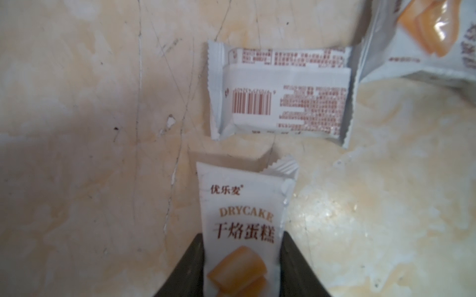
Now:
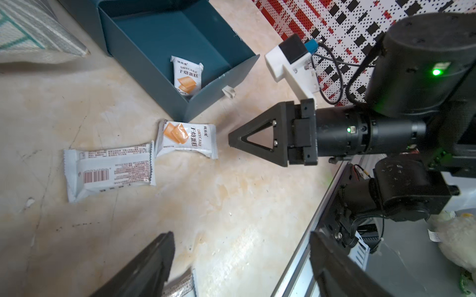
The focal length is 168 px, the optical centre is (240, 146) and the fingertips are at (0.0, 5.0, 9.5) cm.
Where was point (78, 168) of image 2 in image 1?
[225, 81]
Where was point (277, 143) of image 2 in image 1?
out of view
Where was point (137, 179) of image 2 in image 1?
[320, 127]
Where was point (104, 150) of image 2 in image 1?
[267, 50]
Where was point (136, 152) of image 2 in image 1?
[326, 63]
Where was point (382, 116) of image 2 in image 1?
out of view
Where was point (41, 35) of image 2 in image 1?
out of view
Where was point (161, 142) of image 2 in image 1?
[383, 46]
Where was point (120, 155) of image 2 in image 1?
[294, 67]
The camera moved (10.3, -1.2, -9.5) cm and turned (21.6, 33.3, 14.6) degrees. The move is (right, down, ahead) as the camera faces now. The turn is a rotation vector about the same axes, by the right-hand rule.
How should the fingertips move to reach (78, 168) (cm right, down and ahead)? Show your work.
Same point in image 1: (225, 81)
Lens distortion: small
With the camera's turn undone = (225, 81) rotated by (-21.6, -33.3, -14.6) degrees = (100, 162)
Shift in x = 100 - 78 = 22 px
Pixels from centre = 100 - 240 = -140 px
Depth = (focal length * move right - pixels from centre * move ahead) / shift = (168 * 10.3 - (-140) * (-9.5)) / 22 = (1730.4 - 1330) / 22 = 400.4 / 22 = 18.2 cm
Right of the camera ≈ -17.7 cm
Down from the camera ≈ 2.2 cm
From the fingertips = (right, down, depth) - fingertips = (-17.7, 2.2, 18.2) - (0.0, 5.0, 9.5) = (-17.7, -2.8, 8.7) cm
Would closing now pinch that exact spot? no
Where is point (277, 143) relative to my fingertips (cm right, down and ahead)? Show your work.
Same point in image 1: out of view, so can't triangulate
Depth ≈ 18.8 cm
Right of the camera = (x - centre x) * depth / focal length = (277 - 240) * 18.8 / 168 = 4.1 cm
Down from the camera = (y - centre y) * depth / focal length = (143 - 146) * 18.8 / 168 = -0.3 cm
From the fingertips = (right, down, depth) - fingertips = (4.1, -0.3, 18.8) - (0.0, 5.0, 9.5) = (4.1, -5.3, 9.3) cm
Would closing now pinch that exact spot? no
